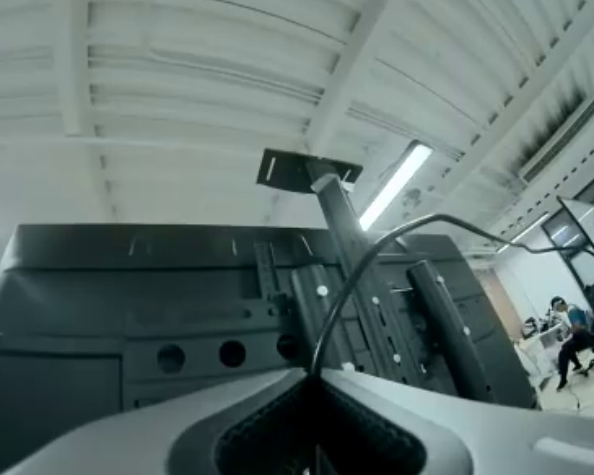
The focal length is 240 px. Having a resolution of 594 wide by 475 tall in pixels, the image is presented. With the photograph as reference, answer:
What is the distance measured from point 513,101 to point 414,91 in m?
1.144

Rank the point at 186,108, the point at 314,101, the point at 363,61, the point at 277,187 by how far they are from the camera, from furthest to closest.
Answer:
the point at 314,101, the point at 186,108, the point at 363,61, the point at 277,187

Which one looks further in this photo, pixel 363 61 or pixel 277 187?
pixel 363 61

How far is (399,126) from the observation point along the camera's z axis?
5.854 feet

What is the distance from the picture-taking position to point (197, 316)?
0.865 feet

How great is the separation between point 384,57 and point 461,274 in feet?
4.718

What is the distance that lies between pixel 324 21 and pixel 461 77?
115.4 centimetres

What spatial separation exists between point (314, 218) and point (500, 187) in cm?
274.0

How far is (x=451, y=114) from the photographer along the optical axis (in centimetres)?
175.4

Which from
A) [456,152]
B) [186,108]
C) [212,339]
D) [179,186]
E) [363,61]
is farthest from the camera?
[456,152]

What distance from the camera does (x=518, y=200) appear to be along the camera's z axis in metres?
2.708

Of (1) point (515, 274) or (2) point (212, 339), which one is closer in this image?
(2) point (212, 339)

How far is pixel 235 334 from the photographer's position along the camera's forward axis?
0.264 metres

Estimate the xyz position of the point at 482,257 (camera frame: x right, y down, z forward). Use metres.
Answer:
(3.833, 0.388, 4.301)

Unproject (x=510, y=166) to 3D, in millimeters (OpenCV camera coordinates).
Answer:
(2691, -939, 2453)

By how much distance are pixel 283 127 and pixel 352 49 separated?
668 mm

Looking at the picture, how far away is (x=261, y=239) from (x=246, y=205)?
1.746 metres

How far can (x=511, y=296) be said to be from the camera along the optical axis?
156.39 inches

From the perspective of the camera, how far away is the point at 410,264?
578 mm

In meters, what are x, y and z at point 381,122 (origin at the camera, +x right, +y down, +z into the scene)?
(0.642, -0.891, 1.737)

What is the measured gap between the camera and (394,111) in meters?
1.663

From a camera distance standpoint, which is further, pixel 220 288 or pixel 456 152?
pixel 456 152

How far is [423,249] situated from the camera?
2.140 ft
